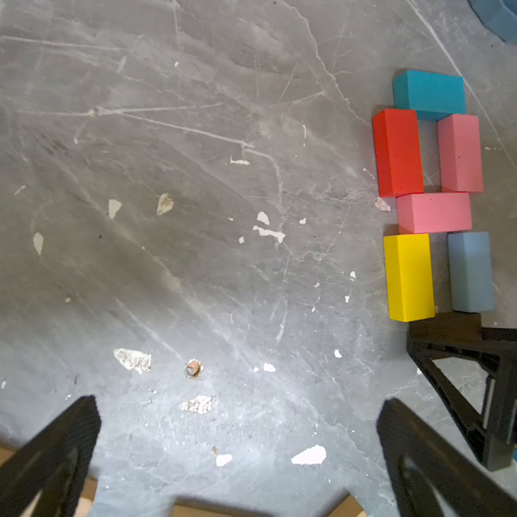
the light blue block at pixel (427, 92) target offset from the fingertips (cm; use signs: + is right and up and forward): (+15.5, +8.9, +19.6)
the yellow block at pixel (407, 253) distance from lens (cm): 21.7
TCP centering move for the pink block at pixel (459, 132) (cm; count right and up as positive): (+18.7, +6.2)
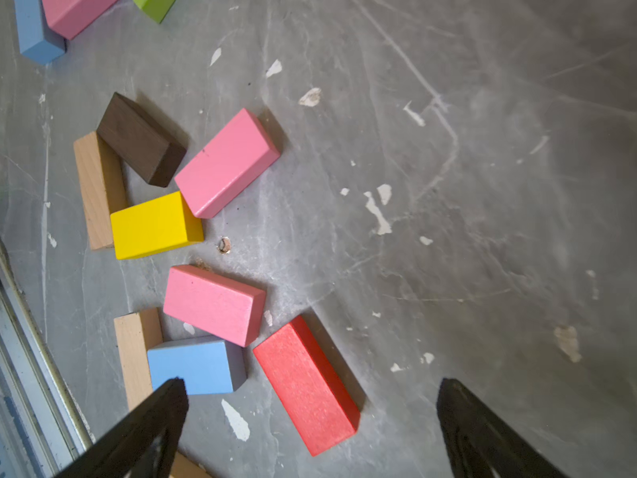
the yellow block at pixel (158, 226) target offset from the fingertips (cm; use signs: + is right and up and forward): (-9.6, +1.8, +9.5)
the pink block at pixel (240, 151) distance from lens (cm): 15.4
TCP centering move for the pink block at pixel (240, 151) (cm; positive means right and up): (-3.9, +6.1)
